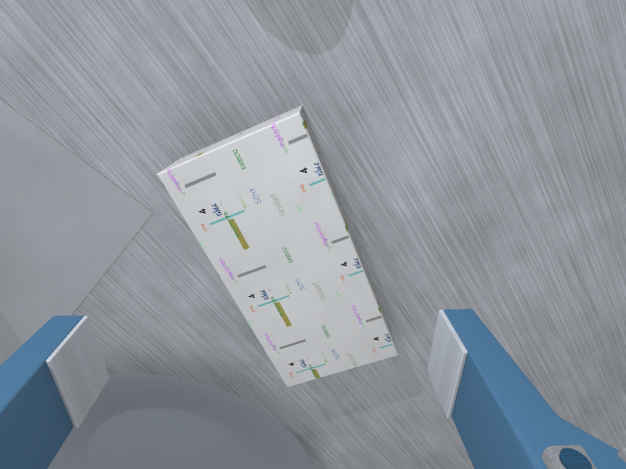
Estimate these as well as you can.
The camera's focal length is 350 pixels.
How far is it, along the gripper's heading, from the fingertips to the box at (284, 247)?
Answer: 89 mm
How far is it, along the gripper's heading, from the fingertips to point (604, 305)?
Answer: 114 mm
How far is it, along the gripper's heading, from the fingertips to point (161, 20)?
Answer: 128 mm
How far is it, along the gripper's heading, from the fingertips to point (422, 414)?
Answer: 119 mm
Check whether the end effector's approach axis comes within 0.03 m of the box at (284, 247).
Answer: Yes
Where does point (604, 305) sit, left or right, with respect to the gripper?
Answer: Right
